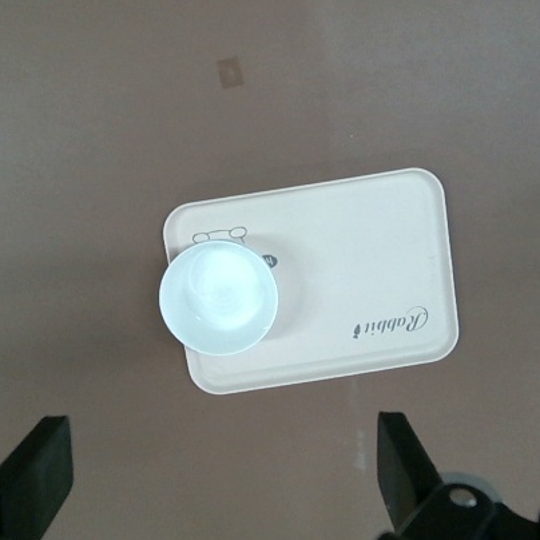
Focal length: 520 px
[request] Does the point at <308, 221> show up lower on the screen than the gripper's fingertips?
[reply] no
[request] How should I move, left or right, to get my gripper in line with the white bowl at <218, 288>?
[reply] left
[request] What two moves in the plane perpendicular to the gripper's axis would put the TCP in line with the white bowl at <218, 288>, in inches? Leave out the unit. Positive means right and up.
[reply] (-1.4, -1.5)
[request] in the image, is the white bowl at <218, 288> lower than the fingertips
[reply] no
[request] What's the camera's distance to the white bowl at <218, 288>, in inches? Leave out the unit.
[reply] 22.0
